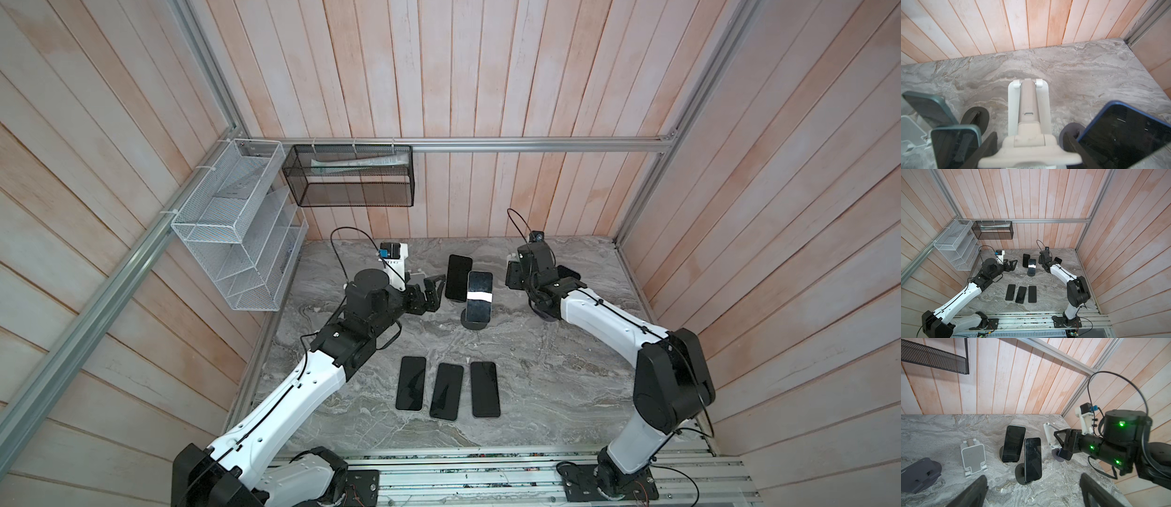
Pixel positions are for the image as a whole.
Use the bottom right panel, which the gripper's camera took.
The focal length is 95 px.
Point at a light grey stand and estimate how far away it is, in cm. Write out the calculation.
Location: (973, 454)
Opposite edges: (970, 439), (976, 472)
Apparent size = sqrt((976 - 970)^2 + (472 - 439)^2) = 34 px
Actual size ≈ 11.8 cm
Distance = focal length * actual size / apparent size = 95 * 11.8 / 34 = 33.0 cm
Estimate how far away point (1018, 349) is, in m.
0.414
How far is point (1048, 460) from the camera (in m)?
0.491
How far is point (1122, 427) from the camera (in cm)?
18.8
